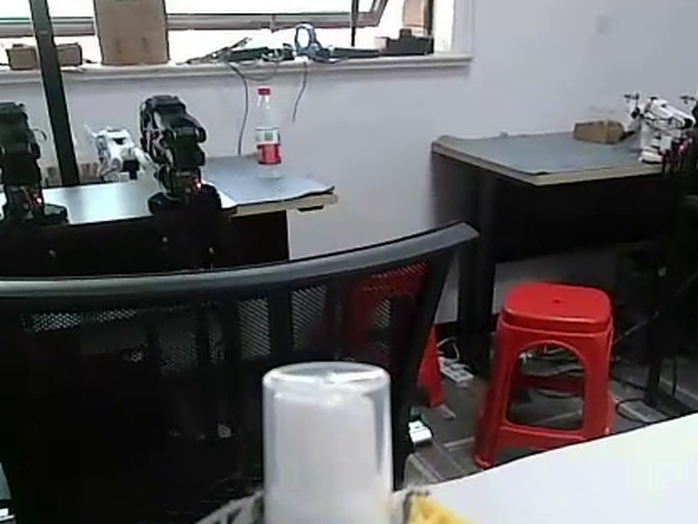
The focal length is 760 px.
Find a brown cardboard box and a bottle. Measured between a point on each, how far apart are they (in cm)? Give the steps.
Brown cardboard box: at (131, 15), depth: about 174.6 cm
Bottle: at (265, 154), depth: about 169.1 cm
Offset in the image plane: about 45.2 cm
Depth offset = 174.6 - 169.1 = 5.5 cm
Straight-line distance = sqrt(offset in the image plane^2 + depth offset^2) = sqrt(45.2^2 + 5.5^2) = 45.5 cm
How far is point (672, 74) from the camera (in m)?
2.453
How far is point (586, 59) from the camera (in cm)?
231.2
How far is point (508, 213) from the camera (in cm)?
226.1
